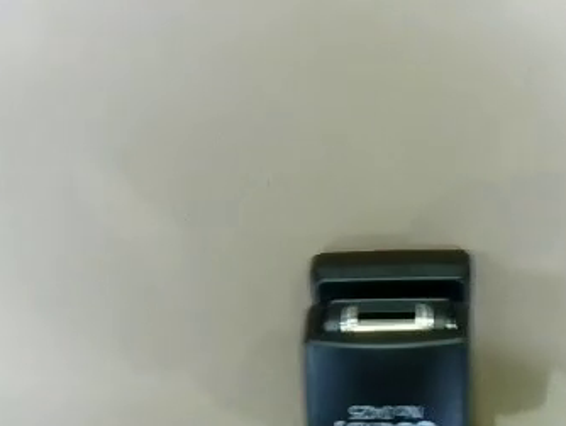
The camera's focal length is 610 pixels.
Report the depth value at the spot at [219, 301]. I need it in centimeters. 13.9 cm
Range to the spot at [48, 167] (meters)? 0.135 m
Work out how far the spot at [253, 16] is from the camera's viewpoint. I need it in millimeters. 114 mm
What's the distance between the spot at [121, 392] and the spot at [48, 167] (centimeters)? 6.3 cm
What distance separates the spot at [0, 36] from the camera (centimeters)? 12.5 cm
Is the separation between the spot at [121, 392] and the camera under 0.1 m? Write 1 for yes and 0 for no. 0
